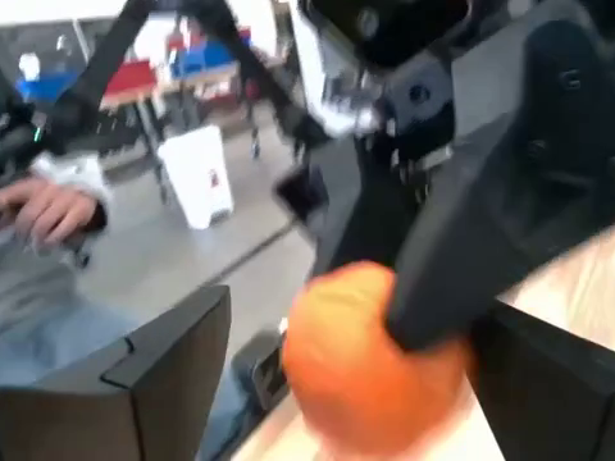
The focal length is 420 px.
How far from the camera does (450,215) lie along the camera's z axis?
9.4 centimetres

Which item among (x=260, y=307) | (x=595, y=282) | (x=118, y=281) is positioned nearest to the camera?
(x=595, y=282)

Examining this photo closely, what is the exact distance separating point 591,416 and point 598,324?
1.264 feet

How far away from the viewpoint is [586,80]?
0.093 m

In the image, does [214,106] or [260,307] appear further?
[214,106]

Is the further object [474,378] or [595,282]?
[595,282]

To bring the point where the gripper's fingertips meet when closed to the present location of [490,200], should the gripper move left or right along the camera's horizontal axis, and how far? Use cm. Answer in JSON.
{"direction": "right", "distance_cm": 3.3}

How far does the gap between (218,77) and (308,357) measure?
12.102 ft

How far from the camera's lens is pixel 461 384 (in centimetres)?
9.5

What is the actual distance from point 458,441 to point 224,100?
4211 mm

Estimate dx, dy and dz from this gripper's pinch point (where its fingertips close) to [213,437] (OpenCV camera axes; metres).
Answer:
(-0.086, 0.148, 0.224)

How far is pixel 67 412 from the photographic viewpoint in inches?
1.75

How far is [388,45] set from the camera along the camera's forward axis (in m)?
0.150

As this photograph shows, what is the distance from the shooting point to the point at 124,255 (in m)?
2.828

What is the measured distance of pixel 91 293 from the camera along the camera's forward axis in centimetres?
240.6

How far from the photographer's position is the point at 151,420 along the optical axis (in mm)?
64

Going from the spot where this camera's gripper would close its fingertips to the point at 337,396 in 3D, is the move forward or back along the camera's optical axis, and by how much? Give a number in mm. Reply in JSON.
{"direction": "back", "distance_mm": 21}

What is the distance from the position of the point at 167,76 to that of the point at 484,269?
3.647 meters

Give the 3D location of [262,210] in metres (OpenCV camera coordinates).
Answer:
(-0.343, -0.150, 3.148)

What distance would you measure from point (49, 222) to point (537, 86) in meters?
0.497

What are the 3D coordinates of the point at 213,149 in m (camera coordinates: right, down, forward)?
(-0.675, -0.582, 2.978)

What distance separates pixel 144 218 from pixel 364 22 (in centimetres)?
358.4

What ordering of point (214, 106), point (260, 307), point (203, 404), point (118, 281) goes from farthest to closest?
point (214, 106) → point (118, 281) → point (260, 307) → point (203, 404)

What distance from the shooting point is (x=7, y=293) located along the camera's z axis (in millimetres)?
621

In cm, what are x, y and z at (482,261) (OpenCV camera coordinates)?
(4.0, 0.7, 9.5)

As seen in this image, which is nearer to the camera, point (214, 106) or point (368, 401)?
point (368, 401)

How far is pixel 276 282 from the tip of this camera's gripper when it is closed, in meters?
2.126
